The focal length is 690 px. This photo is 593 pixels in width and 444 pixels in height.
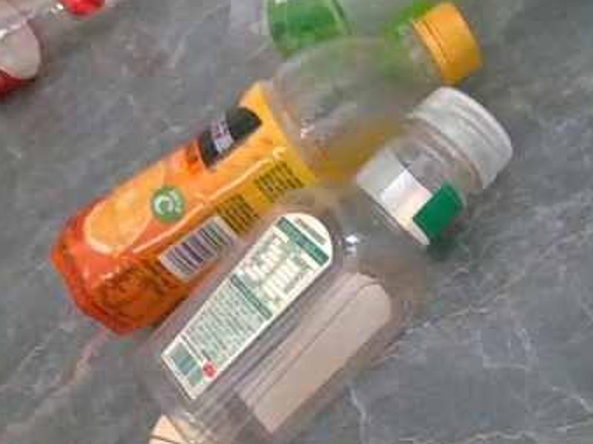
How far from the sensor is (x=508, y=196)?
0.283 meters

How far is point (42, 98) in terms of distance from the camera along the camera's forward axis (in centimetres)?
49.6

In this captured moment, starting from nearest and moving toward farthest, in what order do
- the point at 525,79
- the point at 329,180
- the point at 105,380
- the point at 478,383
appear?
1. the point at 478,383
2. the point at 329,180
3. the point at 525,79
4. the point at 105,380

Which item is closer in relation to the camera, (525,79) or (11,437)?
(525,79)

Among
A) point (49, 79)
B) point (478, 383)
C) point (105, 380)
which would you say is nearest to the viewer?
point (478, 383)

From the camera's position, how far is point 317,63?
0.938ft

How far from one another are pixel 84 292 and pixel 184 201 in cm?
6.2

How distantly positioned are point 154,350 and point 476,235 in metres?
0.137

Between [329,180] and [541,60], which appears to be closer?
[329,180]

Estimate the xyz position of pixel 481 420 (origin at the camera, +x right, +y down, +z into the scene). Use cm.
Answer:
(6.8, 7.2, 24.4)

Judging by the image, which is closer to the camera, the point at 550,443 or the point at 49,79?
the point at 550,443

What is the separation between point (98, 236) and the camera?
300 mm

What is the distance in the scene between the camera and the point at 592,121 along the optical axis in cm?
28.1

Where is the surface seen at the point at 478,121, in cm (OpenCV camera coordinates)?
(6.6, -3.6, 25.6)

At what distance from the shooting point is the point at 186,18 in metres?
0.454

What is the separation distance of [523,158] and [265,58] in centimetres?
12.8

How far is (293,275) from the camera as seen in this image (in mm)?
241

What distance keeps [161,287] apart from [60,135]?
20.7cm

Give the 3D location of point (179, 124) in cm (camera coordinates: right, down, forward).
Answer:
(-6.9, -5.6, 40.7)

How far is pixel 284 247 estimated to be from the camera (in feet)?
0.816

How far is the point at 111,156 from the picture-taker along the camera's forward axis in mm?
424

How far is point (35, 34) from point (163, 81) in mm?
147

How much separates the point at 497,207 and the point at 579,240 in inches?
1.43
